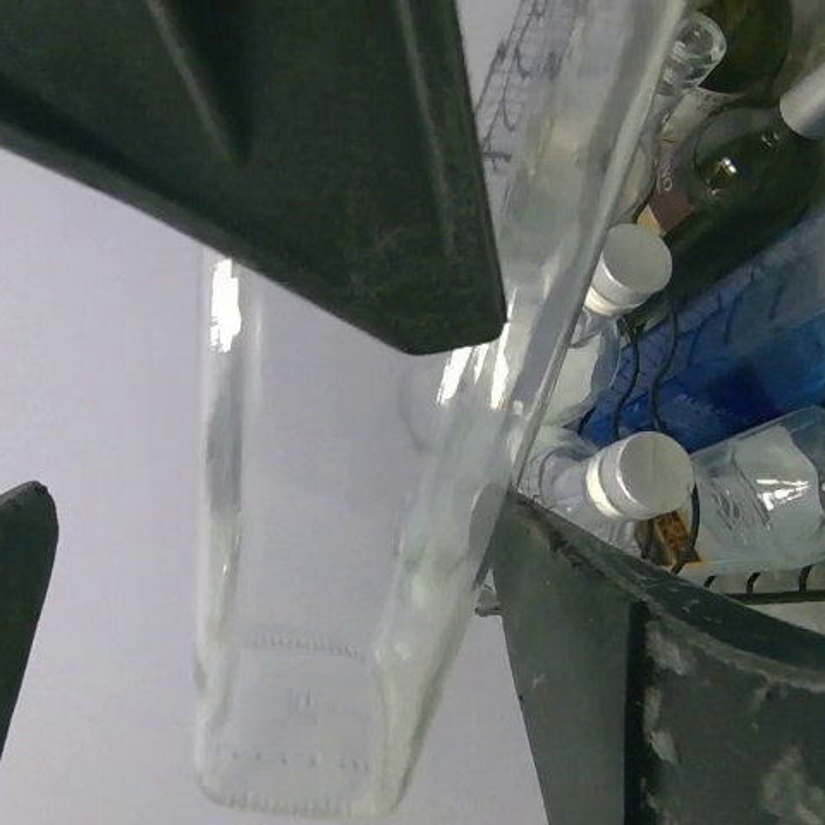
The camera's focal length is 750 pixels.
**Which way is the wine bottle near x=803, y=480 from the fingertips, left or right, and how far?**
Approximately 0.237 m right.

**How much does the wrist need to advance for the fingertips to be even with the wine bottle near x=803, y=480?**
0.114 m in the pointing direction.

